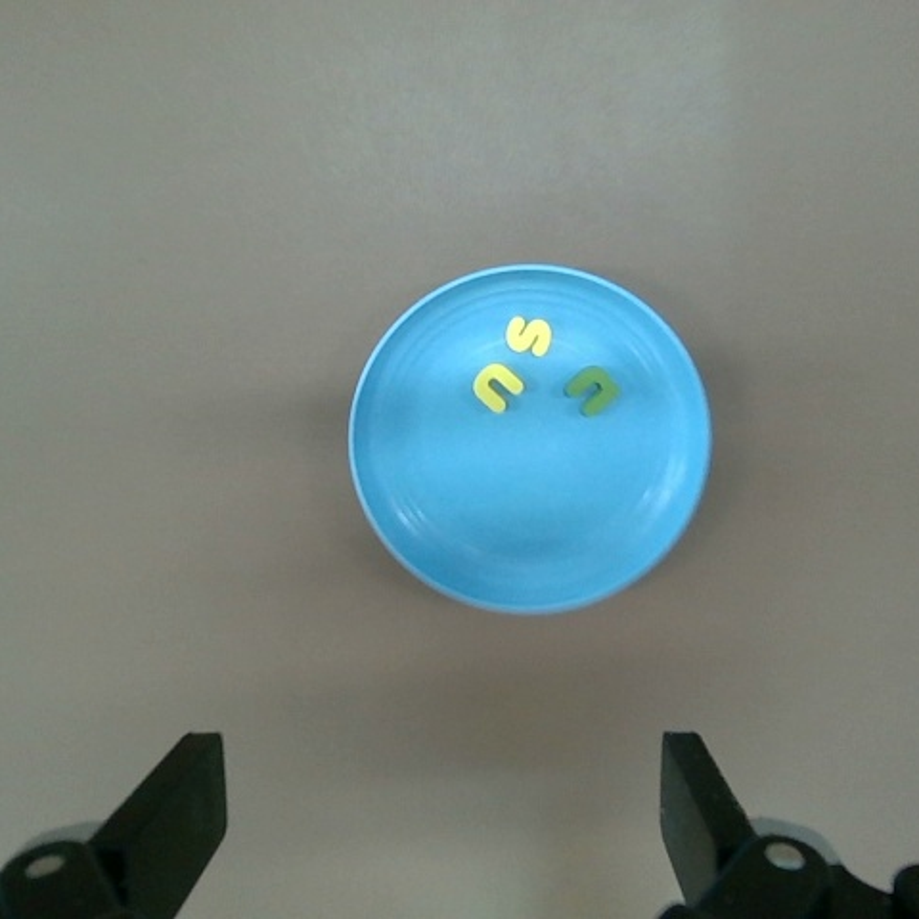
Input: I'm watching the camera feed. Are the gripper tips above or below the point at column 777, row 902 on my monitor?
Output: above
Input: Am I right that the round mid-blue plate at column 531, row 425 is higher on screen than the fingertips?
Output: yes
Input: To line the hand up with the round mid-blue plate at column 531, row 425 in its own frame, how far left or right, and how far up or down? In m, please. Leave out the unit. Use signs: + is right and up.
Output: +0.032, +0.063
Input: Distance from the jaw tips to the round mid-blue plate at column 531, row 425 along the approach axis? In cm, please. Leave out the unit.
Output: 26.1
